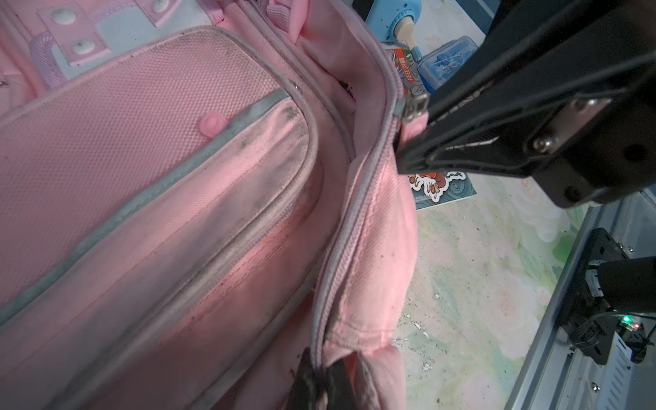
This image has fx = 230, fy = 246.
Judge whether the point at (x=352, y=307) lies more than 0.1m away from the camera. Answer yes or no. No
